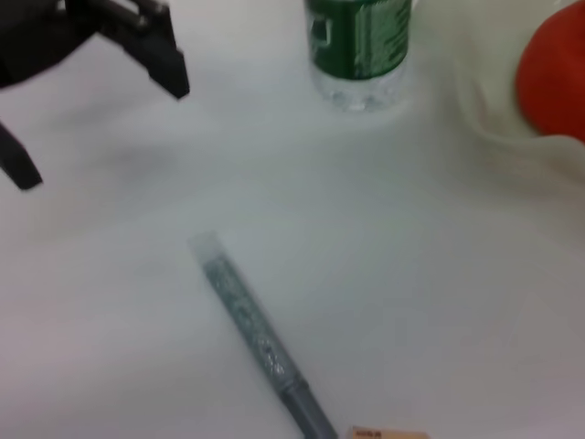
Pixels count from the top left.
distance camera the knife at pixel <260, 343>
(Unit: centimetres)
25.7 cm
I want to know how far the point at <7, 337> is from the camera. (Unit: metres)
0.279 m
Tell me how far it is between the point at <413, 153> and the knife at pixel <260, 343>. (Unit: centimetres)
14.2 cm
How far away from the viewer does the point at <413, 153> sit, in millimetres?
319 mm
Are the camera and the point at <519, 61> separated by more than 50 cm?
No
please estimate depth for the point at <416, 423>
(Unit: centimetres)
23.9 cm
